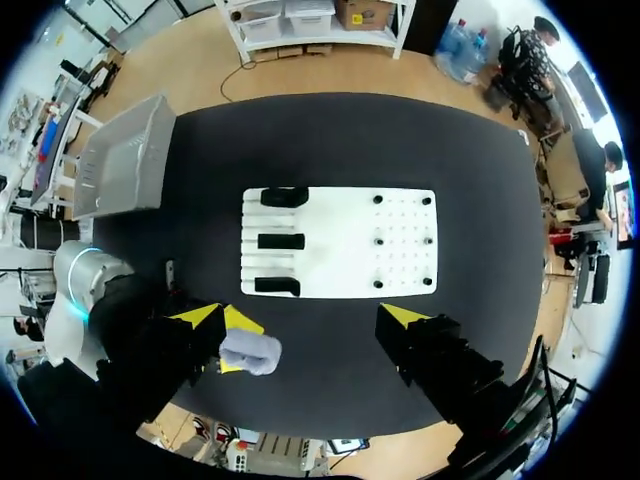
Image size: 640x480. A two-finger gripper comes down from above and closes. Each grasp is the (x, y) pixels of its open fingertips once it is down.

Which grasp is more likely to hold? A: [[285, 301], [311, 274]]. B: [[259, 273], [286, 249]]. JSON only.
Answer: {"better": "A", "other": "finger_hits_object"}

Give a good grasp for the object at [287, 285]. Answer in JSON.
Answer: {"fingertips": [[280, 269], [280, 297]]}

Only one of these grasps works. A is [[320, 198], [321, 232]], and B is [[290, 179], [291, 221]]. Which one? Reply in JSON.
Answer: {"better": "B", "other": "slips"}

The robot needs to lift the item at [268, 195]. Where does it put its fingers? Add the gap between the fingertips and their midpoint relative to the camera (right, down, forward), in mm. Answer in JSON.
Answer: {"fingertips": [[285, 216], [287, 184]], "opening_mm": 47, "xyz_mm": [-30, -47, 294]}

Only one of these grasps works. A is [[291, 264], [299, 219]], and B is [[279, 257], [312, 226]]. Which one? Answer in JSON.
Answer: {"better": "A", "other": "slips"}

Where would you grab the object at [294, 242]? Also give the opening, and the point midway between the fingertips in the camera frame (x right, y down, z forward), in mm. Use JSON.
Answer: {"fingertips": [[283, 227], [283, 256]], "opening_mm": 41, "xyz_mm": [-33, 12, 291]}

